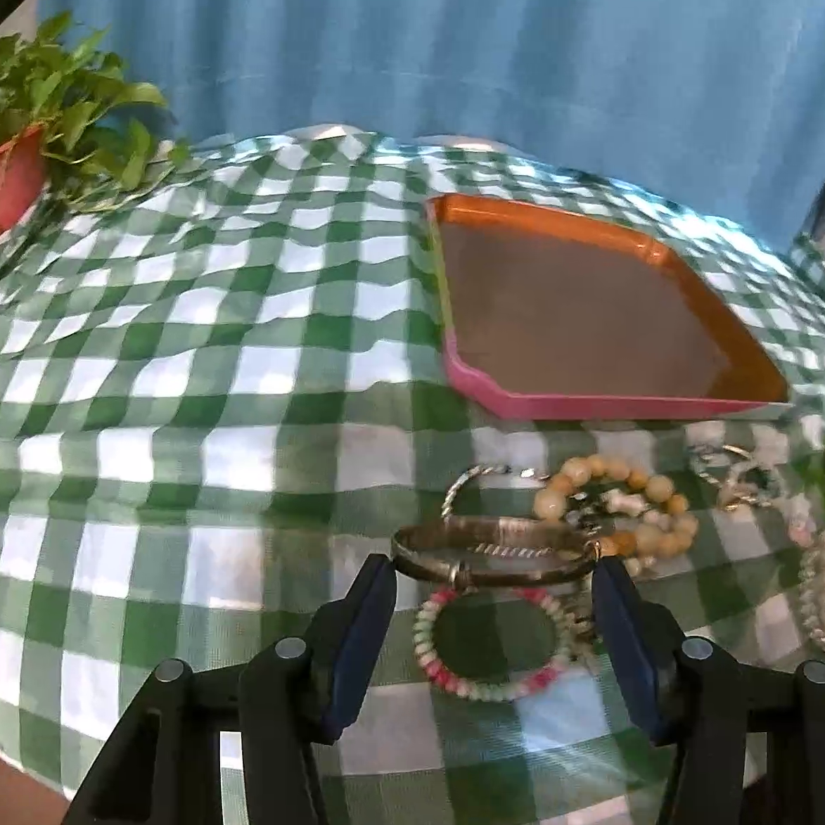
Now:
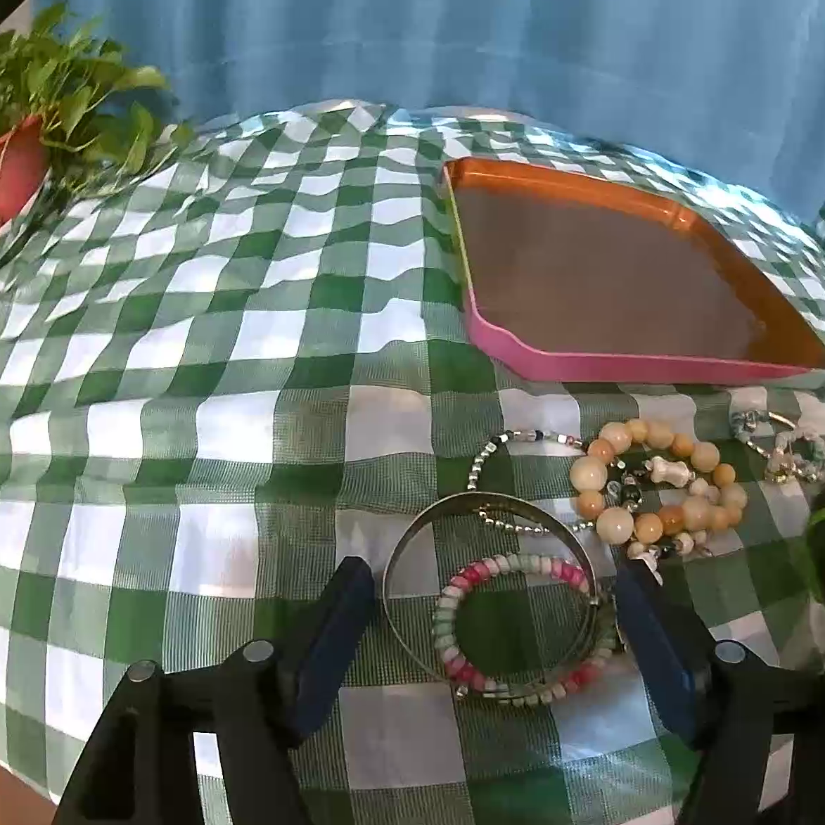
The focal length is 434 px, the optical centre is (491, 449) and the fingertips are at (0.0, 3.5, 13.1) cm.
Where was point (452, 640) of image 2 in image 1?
[430, 646]
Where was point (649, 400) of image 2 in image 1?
[610, 436]
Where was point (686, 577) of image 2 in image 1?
[639, 592]
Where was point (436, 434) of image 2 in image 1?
[416, 468]
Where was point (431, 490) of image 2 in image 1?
[412, 518]
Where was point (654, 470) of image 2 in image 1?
[609, 501]
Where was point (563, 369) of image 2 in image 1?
[532, 409]
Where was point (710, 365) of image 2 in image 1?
[669, 402]
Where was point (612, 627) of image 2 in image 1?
[567, 637]
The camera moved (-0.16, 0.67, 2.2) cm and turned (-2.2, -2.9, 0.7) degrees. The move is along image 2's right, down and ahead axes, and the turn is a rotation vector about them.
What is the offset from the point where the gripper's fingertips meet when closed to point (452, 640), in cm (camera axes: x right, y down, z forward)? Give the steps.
In image 1: (430, 646)
Lens distortion: too large to triangulate
Depth ≈ 11.6 cm
Right of the camera ≈ -1.1 cm
Down from the camera ≈ 5.5 cm
From the fingertips = (right, down, depth) - fingertips = (-1.1, 5.5, 11.6) - (0.0, 3.5, 13.1) = (-1.1, 2.0, -1.5) cm
Between the fingers? maybe
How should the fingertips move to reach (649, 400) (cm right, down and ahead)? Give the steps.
In image 1: (610, 436)
Lens distortion: too large to triangulate
Depth ≈ 18.1 cm
Right of the camera ≈ 6.9 cm
Down from the camera ≈ -2.1 cm
From the fingertips = (right, down, depth) - fingertips = (6.9, -2.1, 18.1) - (0.0, 3.5, 13.1) = (6.9, -5.6, 5.0) cm
Between the fingers? no
